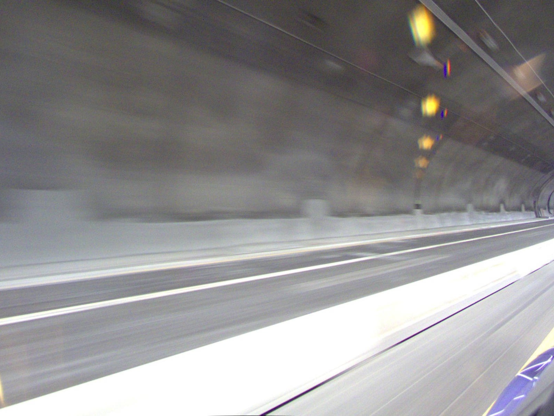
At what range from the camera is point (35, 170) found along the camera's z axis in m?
7.55

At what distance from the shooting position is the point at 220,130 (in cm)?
1071

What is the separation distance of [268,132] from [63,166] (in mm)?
6542

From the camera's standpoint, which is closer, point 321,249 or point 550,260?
point 550,260

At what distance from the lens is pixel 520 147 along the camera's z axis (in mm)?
29287

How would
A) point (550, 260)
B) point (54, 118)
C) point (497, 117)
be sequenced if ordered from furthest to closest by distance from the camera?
point (497, 117), point (550, 260), point (54, 118)

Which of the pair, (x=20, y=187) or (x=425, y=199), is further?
(x=425, y=199)

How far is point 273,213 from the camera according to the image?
12895 mm

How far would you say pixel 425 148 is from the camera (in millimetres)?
19942

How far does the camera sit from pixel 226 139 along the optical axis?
36.2 ft

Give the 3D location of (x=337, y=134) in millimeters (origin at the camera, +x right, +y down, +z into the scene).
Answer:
(2465, -2937, 14421)

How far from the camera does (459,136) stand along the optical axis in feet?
70.6

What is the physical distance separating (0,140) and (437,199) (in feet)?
77.3

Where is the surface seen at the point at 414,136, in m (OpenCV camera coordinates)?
(7.13, -3.60, 18.39)

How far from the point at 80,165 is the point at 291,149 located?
7.42 m

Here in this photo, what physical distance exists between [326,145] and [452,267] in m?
7.28

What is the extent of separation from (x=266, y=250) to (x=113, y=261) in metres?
4.48

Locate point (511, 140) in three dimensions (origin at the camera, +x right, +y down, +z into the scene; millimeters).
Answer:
(17322, -4801, 26789)

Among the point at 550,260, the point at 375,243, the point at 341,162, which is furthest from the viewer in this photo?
the point at 341,162

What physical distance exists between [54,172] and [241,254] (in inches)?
205

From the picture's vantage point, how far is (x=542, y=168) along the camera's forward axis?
3979 centimetres

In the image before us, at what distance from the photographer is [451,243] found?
14136 mm
